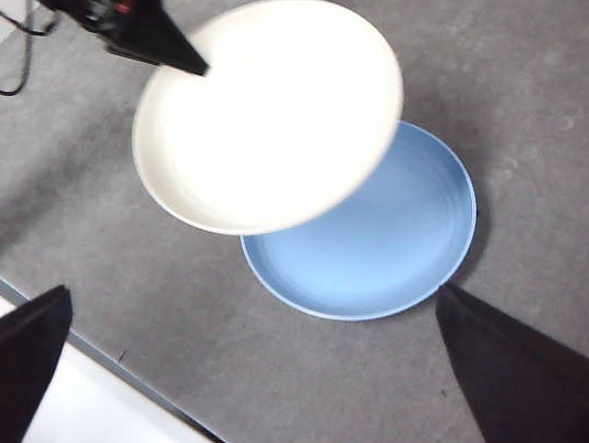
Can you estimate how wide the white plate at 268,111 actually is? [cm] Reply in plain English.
18.6 centimetres, roughly.
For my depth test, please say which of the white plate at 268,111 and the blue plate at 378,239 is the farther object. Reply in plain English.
The blue plate is farther.
